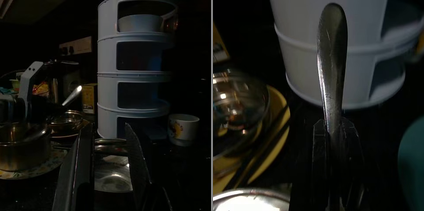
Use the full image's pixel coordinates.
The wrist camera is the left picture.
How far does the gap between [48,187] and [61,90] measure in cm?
53.5

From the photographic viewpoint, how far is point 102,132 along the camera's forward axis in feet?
1.903

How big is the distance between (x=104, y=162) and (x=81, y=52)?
0.758 meters

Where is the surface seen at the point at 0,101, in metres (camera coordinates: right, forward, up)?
(-0.207, 0.336, 0.008)

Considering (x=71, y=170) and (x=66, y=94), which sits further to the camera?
(x=66, y=94)

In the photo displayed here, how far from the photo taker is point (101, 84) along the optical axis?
0.551 metres

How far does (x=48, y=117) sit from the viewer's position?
0.417 m

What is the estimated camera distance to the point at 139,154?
0.267 ft

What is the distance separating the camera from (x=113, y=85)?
51.1 centimetres

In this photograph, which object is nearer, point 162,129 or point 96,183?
point 96,183

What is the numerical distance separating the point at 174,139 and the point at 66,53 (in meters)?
0.826

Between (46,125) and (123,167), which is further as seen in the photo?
(46,125)

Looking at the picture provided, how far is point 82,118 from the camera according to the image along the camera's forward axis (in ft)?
2.173

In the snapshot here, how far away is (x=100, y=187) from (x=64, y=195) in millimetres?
271

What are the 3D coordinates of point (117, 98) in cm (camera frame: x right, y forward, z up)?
(3.2, 51.0, 2.1)

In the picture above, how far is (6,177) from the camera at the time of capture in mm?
363

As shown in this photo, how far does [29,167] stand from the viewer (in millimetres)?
393
